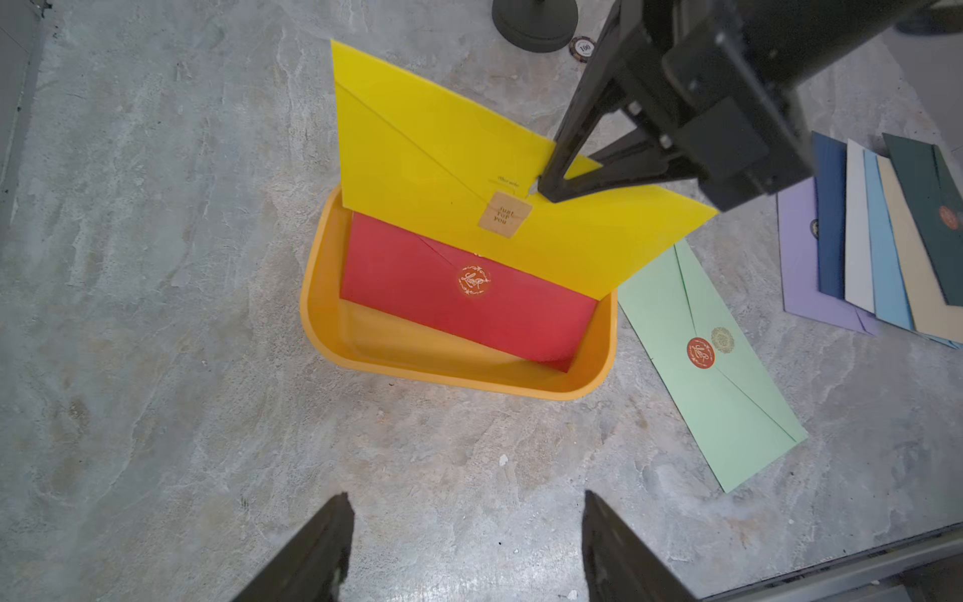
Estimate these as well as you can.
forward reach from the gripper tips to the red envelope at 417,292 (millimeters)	202
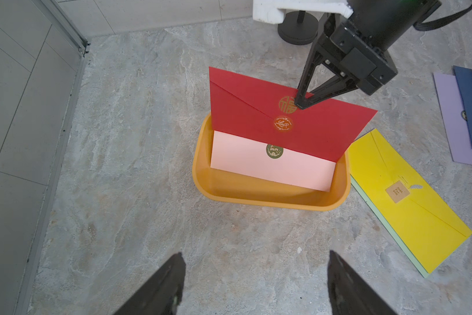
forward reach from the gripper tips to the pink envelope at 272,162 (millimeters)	233
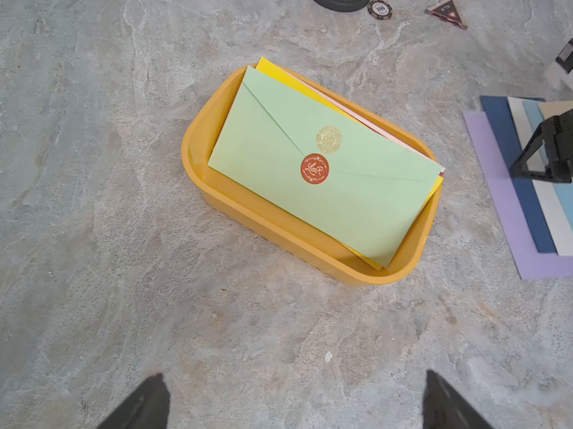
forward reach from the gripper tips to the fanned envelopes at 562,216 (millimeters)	291
